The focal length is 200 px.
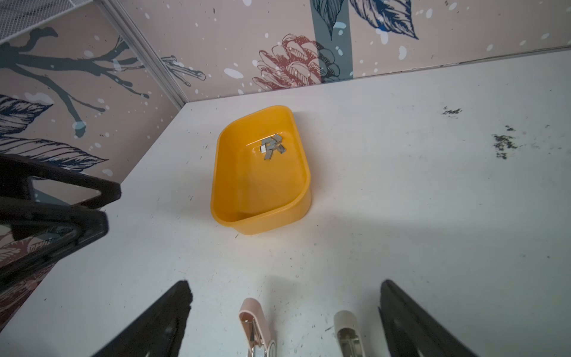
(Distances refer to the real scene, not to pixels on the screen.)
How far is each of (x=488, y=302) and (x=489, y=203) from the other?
0.12 meters

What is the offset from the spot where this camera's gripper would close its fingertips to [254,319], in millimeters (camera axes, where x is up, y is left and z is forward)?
(-94, 31, 120)

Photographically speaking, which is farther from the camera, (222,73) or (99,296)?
(222,73)

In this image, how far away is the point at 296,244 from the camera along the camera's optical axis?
1.006 ft

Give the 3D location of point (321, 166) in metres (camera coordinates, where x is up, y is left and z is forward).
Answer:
(0.016, -0.071, 0.379)

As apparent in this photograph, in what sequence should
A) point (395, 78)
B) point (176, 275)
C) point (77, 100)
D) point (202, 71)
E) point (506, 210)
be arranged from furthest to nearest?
point (202, 71) → point (77, 100) → point (395, 78) → point (176, 275) → point (506, 210)

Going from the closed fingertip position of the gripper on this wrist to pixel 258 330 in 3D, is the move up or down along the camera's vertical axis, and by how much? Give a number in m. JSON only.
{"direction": "down", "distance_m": 0.107}

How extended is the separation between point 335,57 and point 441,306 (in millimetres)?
526

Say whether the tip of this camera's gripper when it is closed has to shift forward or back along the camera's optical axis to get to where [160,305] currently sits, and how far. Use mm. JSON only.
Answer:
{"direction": "back", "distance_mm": 19}

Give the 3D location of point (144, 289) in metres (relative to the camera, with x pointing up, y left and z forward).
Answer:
(-0.183, 0.240, 0.342)

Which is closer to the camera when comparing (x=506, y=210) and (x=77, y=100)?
(x=506, y=210)

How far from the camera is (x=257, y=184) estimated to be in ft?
1.31

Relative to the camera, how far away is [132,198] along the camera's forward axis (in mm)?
504

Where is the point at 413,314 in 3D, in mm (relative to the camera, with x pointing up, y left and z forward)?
(-47, -46, 72)

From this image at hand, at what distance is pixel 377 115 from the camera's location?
412 mm

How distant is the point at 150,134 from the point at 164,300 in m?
0.77

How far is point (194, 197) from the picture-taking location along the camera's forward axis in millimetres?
437

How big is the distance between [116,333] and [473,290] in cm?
48.9

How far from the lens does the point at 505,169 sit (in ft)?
0.91

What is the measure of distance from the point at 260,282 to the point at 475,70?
1.806 ft

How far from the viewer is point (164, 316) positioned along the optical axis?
7.4 cm

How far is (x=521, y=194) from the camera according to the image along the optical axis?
25.5cm

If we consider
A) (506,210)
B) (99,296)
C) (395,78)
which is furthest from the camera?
(395,78)

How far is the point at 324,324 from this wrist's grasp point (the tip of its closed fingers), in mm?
192

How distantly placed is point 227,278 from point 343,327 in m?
0.19

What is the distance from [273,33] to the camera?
530 millimetres
